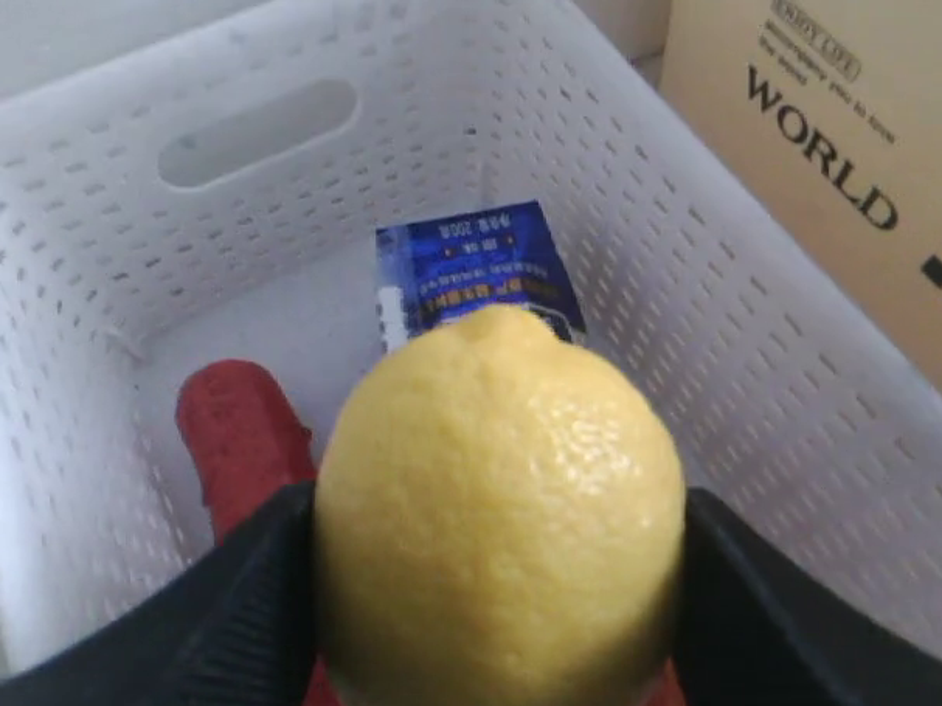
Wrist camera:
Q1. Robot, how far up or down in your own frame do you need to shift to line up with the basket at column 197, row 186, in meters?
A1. In the wrist view, the vertical jog that puts the tool tip in line with the basket at column 197, row 186 is 0.038 m up.

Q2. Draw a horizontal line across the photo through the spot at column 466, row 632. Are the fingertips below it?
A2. No.

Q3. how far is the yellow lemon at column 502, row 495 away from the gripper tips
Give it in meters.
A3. Straight-line range from the fingertips to the yellow lemon at column 502, row 495: 0.033 m.

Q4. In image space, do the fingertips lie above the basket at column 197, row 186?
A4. No.

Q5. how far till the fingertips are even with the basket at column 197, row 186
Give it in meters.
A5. For the fingertips to be even with the basket at column 197, row 186, the arm must advance 0.102 m.

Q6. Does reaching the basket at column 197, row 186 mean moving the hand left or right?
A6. From the hand's current position, the basket at column 197, row 186 is to the left.

